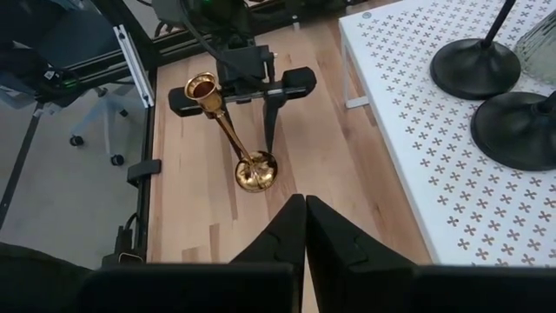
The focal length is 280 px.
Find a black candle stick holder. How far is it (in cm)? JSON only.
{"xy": [475, 68], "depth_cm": 22.7}
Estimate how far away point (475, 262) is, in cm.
18.1
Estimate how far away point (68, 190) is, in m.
1.55
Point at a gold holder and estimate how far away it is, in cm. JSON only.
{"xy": [257, 165], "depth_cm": 42.3}
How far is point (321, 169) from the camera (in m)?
0.41
